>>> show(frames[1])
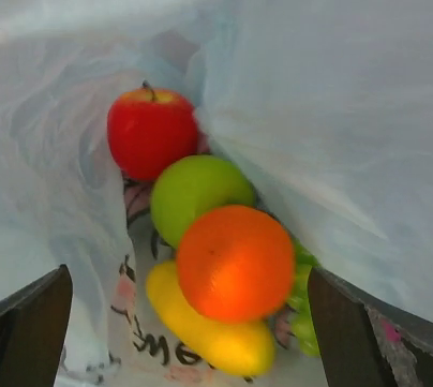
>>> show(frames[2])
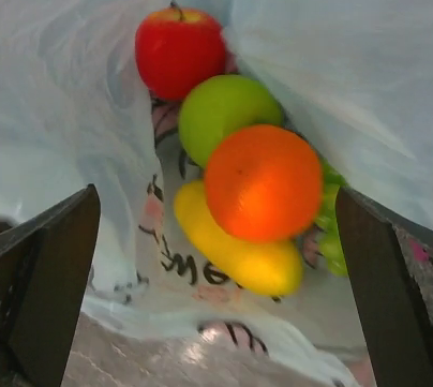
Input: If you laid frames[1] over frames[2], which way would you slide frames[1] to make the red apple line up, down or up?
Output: up
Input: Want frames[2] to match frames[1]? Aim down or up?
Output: up
